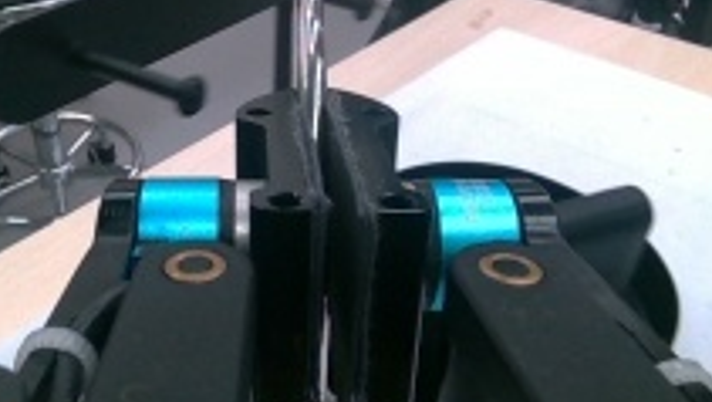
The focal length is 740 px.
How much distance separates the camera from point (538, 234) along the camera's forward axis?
0.090 metres

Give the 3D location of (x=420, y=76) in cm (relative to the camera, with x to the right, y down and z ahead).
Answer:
(4.7, -9.5, 56.1)

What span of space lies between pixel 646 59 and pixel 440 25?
162 millimetres

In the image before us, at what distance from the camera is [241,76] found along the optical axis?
180.0 centimetres

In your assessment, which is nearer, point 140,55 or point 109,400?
point 109,400

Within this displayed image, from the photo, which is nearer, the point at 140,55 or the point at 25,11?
the point at 140,55

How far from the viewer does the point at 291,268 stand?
3.31 inches

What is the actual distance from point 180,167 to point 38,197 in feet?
3.321

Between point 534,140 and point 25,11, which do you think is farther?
point 25,11

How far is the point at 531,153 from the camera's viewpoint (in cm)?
47.1

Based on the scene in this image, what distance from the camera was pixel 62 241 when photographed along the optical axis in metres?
0.402

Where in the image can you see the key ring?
(308, 48)

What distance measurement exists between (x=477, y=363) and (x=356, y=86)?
1.582 ft

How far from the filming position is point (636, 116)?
51.0 centimetres

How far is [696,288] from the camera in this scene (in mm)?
388

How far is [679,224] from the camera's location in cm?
42.6

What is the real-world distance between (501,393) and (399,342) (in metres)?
0.022

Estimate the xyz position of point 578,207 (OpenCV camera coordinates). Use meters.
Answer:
(0.078, 0.002, 0.278)

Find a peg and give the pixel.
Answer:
[133,79]
